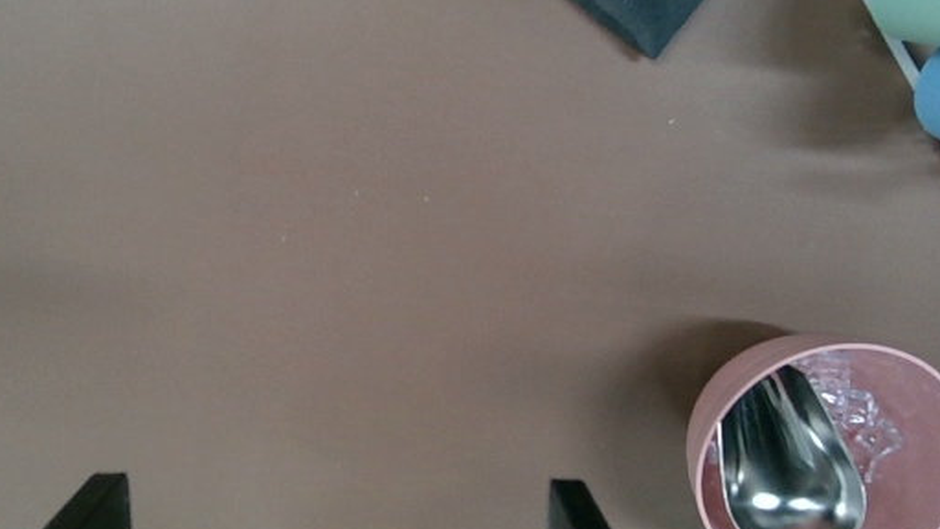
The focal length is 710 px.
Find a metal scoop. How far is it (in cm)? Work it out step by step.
Position in the image: (794, 485)
Edge pixels: (736, 526), (852, 463)
Span in pixels = sqrt((852 - 736)^2 + (526 - 463)^2) = 132 px
True span ≈ 9.5 cm
Distance = focal length * true span / span in pixels = 710 * 9.5 / 132 = 51.1 cm
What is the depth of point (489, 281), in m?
0.561
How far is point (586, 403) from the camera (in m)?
0.581
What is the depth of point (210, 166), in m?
0.545
